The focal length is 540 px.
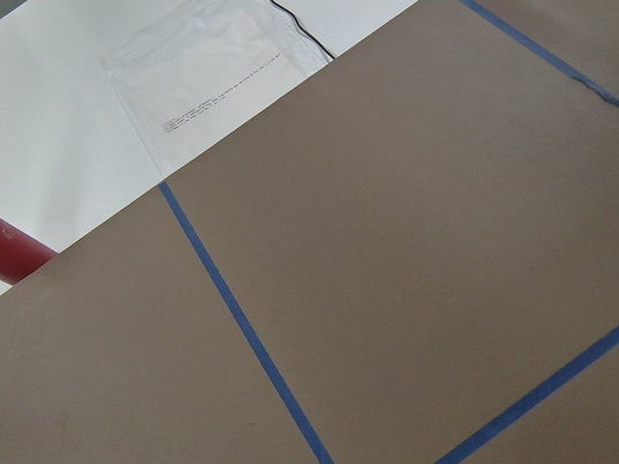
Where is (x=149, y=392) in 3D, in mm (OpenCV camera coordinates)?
(-148, 148, 494)

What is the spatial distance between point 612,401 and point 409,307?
163mm

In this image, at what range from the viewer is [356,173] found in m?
0.541

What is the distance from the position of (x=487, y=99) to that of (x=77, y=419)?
504mm

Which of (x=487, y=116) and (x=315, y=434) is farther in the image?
(x=487, y=116)

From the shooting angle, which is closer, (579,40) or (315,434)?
(315,434)

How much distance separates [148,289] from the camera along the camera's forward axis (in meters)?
0.542

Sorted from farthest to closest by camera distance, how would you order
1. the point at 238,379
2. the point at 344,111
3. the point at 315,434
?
the point at 344,111, the point at 238,379, the point at 315,434

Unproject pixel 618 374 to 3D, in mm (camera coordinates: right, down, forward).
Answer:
(231, 107, 407)

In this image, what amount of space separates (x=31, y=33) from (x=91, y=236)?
603 millimetres

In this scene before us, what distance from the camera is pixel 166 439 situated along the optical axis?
471 mm

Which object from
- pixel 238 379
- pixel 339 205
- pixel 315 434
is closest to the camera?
pixel 315 434

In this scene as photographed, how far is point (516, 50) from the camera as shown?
55.8cm

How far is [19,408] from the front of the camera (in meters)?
0.521

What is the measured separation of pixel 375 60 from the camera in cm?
60.0

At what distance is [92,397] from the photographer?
0.506 m

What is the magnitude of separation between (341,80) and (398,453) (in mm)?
388

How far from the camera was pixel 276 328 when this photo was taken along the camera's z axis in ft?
1.609

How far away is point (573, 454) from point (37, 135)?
847 mm

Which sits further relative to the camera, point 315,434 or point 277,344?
point 277,344

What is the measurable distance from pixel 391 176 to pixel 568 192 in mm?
158

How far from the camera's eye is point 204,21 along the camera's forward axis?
34.06 inches

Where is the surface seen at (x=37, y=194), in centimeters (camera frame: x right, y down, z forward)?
(-41.3, -5.8, 80.2)
